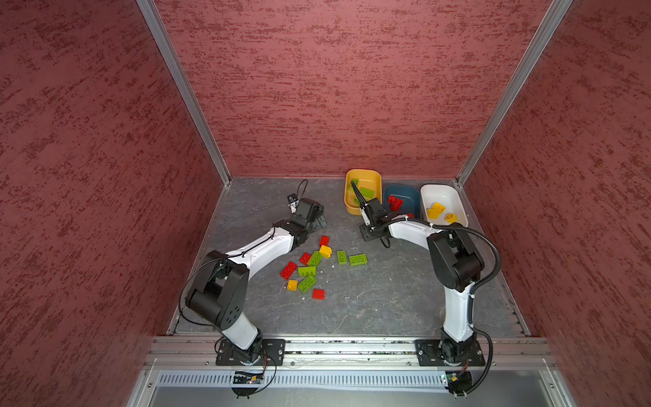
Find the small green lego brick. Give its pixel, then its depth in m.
(342, 256), 0.947 m
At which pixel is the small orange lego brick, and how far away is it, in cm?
(292, 285), 88.3 cm
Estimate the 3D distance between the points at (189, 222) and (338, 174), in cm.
69.7
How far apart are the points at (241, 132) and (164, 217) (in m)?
0.462
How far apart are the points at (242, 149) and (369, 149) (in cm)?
59.0
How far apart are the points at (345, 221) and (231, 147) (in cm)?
62.6
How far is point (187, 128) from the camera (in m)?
0.954
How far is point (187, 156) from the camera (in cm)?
94.3
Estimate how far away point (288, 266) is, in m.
0.918
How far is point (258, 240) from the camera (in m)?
0.566
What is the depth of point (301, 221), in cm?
70.8
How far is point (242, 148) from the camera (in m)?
1.136
